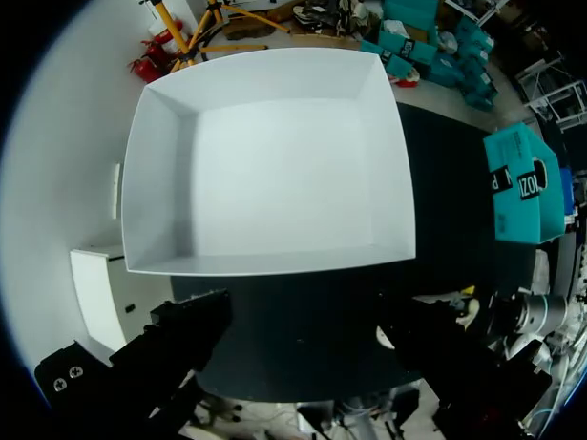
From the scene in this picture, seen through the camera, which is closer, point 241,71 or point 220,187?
point 241,71

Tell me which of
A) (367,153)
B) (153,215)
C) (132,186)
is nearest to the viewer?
(132,186)

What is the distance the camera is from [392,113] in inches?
8.45

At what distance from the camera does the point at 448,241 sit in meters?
0.337

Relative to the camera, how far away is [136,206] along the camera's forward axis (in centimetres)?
24.1

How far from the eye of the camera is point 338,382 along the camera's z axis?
0.336 m

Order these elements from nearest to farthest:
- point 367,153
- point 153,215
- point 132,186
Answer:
point 132,186 < point 153,215 < point 367,153

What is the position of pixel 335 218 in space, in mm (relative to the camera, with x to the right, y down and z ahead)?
(72, -3, 341)

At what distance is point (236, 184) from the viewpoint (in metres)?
0.344

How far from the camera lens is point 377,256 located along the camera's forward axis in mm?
246

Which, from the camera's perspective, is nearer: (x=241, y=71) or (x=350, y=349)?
(x=241, y=71)

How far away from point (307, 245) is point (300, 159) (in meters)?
0.150

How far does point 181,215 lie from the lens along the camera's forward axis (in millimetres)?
346

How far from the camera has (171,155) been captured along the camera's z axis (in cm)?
32.9

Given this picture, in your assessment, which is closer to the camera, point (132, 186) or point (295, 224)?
point (132, 186)

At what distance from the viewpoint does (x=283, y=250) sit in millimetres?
342

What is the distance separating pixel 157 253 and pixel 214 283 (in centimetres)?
12.0

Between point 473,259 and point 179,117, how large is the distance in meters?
0.745

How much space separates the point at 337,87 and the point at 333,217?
241 millimetres

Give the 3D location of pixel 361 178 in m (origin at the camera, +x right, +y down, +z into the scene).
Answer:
(0.120, -0.074, 0.342)

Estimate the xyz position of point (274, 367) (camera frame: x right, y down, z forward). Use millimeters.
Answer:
(-44, 310, 341)

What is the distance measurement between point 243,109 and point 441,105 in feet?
5.254

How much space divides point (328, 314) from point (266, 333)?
0.410 ft
